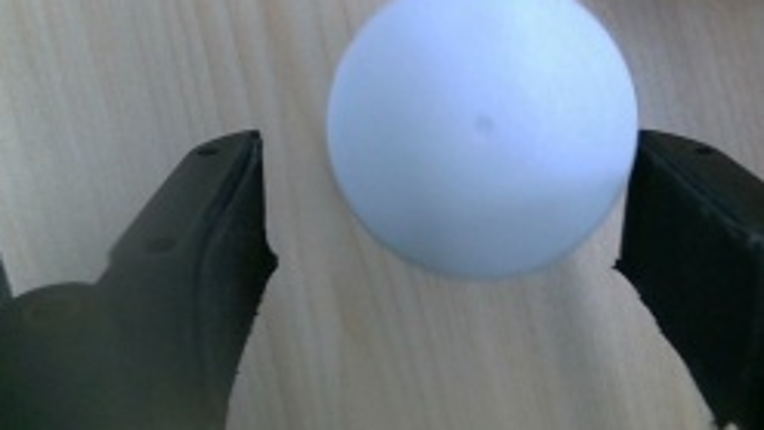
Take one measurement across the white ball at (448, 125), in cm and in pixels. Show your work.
Real size ~ 4.0 cm
Opposite edges: (329, 125), (635, 125)
Size in the image = 635 - 329 = 306 px
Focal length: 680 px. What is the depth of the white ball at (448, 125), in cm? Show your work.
Depth = focal length * real size / size in the image = 680 * 4.0 / 306 = 8.9 cm
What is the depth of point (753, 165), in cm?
14.2
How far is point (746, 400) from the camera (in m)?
0.07
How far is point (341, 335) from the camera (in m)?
0.15
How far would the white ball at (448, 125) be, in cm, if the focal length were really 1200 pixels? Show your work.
Depth = focal length * real size / size in the image = 1200 * 4.0 / 306 = 15.7 cm
